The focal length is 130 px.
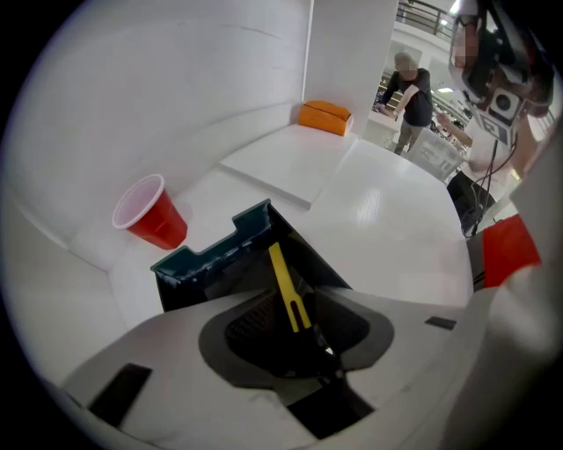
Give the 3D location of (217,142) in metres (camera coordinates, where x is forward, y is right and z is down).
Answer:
(0.216, -0.129, -0.156)

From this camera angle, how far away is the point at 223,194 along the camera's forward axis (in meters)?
0.205

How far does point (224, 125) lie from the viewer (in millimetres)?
207

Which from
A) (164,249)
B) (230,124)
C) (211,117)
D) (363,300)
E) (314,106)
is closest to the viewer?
(363,300)

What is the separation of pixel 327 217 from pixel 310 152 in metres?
0.163

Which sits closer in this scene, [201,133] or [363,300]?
[363,300]

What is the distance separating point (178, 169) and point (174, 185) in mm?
29

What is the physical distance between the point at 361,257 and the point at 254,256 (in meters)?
0.135

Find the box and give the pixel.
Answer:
(211, 259)

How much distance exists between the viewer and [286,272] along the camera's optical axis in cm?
12.3

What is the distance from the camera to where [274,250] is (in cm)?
13.8

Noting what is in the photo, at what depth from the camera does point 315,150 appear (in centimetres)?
26.9

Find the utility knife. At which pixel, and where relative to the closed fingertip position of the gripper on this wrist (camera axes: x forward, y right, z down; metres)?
[284,279], offset (0.010, -0.008, 0.000)

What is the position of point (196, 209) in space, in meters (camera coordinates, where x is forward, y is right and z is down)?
(0.187, -0.139, -0.023)

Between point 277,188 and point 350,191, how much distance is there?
0.430ft

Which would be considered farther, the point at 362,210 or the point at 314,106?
the point at 314,106

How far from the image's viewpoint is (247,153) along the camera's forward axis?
0.842ft

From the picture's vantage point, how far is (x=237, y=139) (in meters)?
0.249

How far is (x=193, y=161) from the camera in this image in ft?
0.640
